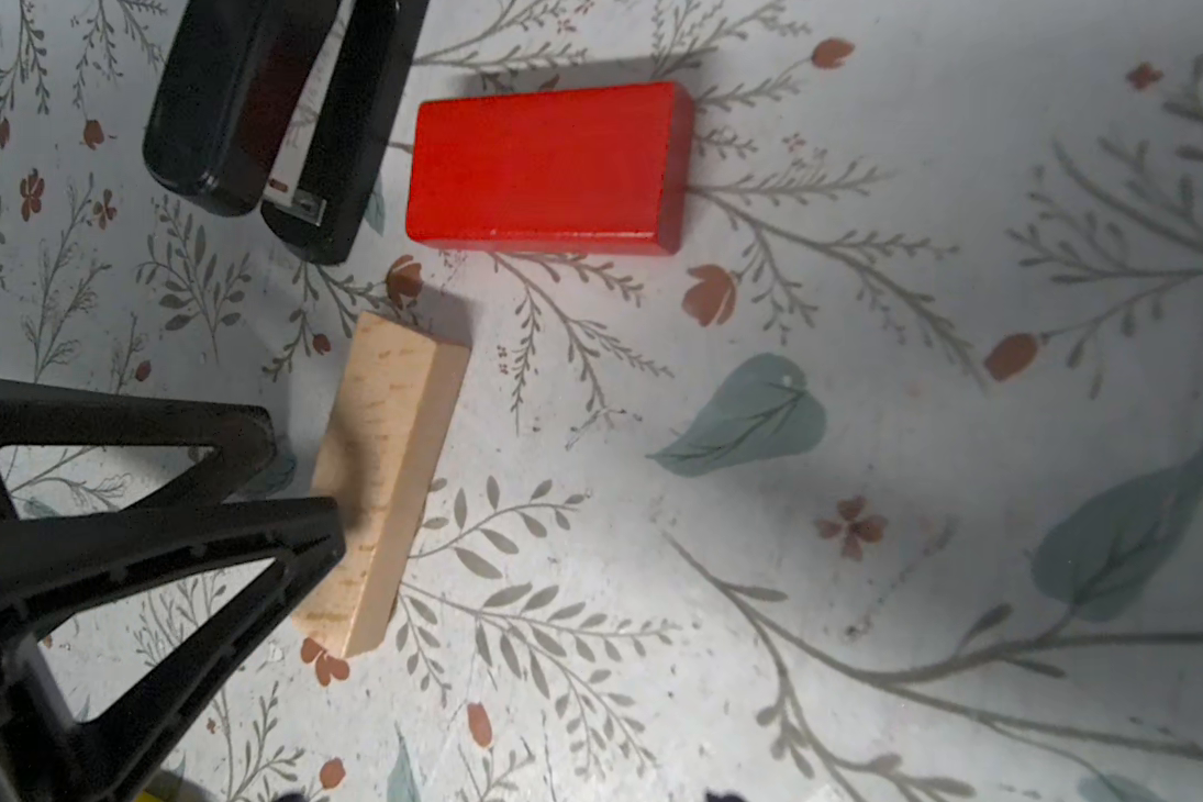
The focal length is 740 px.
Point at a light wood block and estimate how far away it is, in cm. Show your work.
Location: (404, 374)
Edge pixels: (322, 644), (416, 331)
Size in pixels = sqrt((416 - 322)**2 + (644 - 331)**2) = 327 px
Physical size ~ 7.4 cm
Depth = focal length * physical size / size in pixels = 740 * 7.4 / 327 = 16.7 cm
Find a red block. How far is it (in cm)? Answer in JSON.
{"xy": [558, 171], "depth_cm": 15.1}
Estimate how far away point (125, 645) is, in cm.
23.8
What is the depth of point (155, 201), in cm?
23.5
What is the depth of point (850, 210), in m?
0.139
